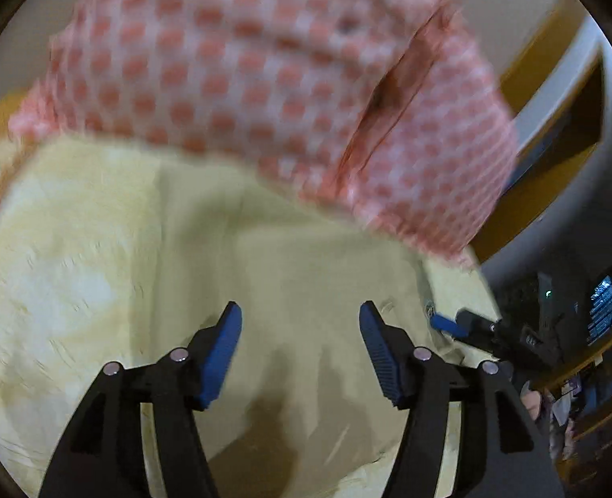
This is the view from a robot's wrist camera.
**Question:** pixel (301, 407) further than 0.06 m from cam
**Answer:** yes

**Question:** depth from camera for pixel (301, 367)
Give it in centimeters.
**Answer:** 16.8 cm

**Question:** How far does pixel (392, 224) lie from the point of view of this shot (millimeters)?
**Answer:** 393 mm

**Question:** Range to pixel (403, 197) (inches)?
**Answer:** 14.6 in

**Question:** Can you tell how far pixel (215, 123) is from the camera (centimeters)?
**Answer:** 21.9 cm

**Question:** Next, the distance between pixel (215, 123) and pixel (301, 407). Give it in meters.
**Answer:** 0.268 m

